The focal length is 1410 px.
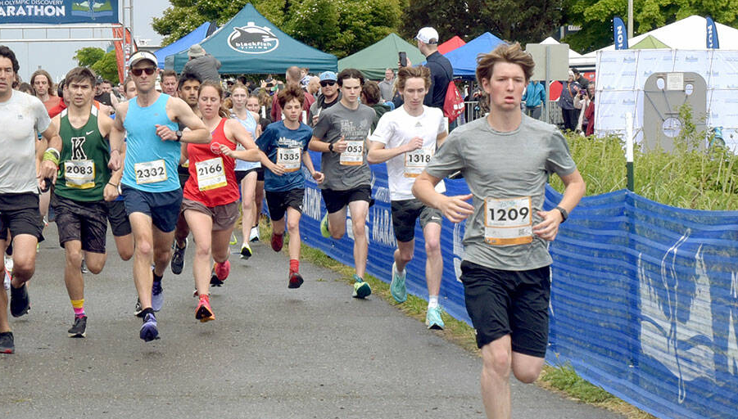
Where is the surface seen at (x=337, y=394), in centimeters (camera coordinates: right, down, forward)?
(-19, 111, 839)

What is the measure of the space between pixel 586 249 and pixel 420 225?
3.43m

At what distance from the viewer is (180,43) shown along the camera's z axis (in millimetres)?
33459

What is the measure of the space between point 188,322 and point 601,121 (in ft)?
45.5

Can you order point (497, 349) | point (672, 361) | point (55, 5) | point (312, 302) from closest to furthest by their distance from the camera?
point (497, 349)
point (672, 361)
point (312, 302)
point (55, 5)

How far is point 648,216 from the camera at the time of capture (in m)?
8.27

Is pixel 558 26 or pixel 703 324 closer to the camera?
pixel 703 324

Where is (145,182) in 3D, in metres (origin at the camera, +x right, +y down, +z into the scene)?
(-1.65, -0.20, 10.33)

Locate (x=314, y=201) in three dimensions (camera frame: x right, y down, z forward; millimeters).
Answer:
(-686, -99, 17836)

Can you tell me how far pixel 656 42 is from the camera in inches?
1155

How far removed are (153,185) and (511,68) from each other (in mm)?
4593

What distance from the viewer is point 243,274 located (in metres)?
14.5

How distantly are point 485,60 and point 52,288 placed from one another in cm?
780

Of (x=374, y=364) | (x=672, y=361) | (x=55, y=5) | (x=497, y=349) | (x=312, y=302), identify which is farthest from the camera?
(x=55, y=5)

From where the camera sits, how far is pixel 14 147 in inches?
384

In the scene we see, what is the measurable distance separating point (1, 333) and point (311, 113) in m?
9.34

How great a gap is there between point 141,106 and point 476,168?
179 inches

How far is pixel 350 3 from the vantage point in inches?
2322

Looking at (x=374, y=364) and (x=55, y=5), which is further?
(x=55, y=5)

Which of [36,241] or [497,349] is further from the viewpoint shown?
[36,241]

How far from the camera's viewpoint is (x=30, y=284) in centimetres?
1351

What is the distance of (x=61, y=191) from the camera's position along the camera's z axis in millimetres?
10452

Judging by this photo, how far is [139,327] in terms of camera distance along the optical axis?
11.0 meters
